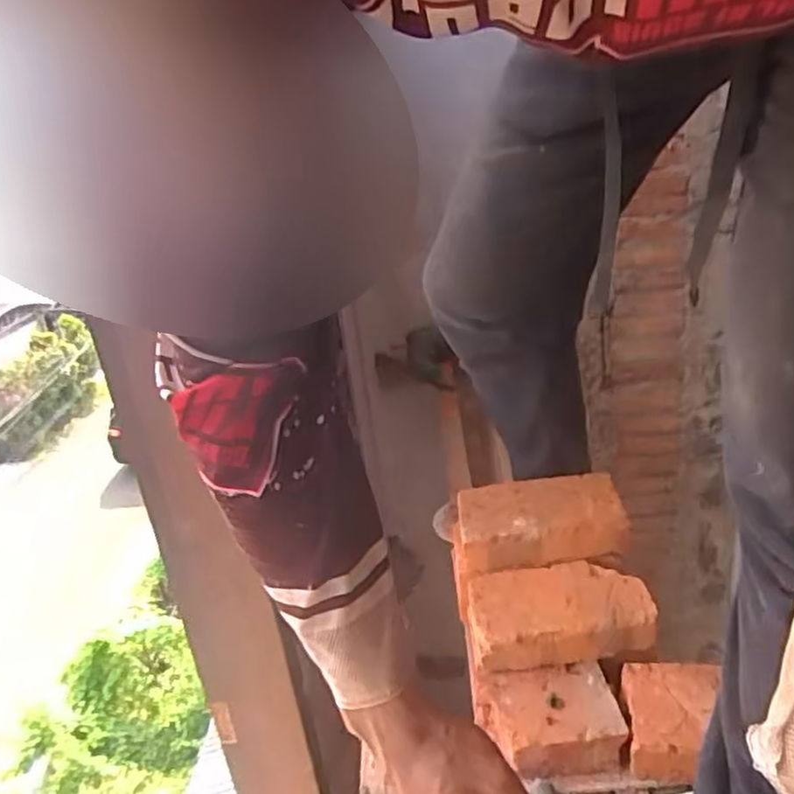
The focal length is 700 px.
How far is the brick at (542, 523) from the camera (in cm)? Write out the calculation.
Endpoints: (456, 532), (625, 513)
Real size ~ 21.0 cm
Size in the image = sqrt((625 - 456)**2 + (532 - 513)**2) = 170 px
Depth = focal length * real size / size in the image = 700 * 21.0 / 170 = 86.5 cm
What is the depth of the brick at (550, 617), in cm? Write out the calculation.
Endpoints: (468, 627), (654, 603)
Real size ~ 21.3 cm
Size in the image = sqrt((654 - 468)**2 + (627 - 603)**2) = 188 px
Depth = focal length * real size / size in the image = 700 * 21.3 / 188 = 79.3 cm
